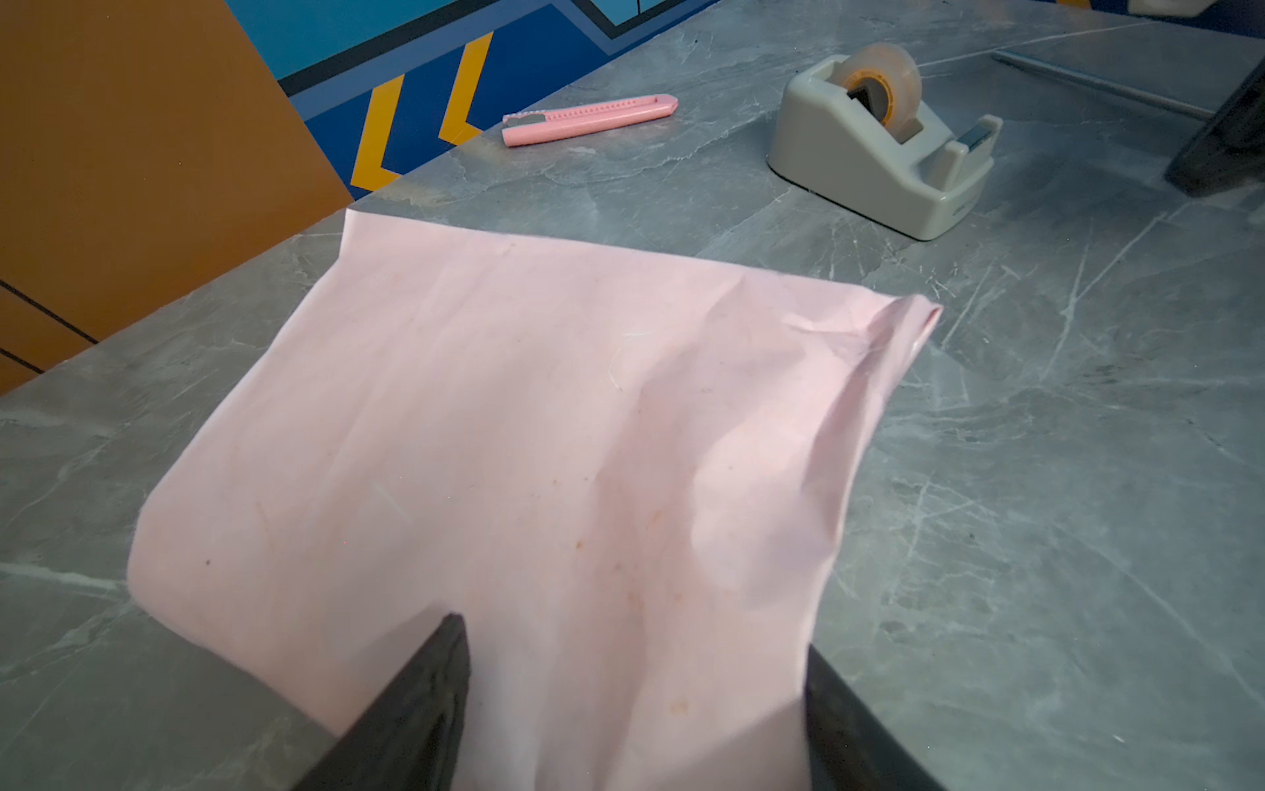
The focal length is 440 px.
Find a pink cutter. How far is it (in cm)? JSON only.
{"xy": [542, 124], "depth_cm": 35.4}
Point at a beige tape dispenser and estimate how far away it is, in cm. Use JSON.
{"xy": [863, 144], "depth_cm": 24.6}
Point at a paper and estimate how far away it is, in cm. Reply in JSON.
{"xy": [551, 438], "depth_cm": 12.0}
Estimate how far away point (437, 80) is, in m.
0.365
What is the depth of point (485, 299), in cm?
15.4
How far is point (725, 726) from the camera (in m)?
0.074
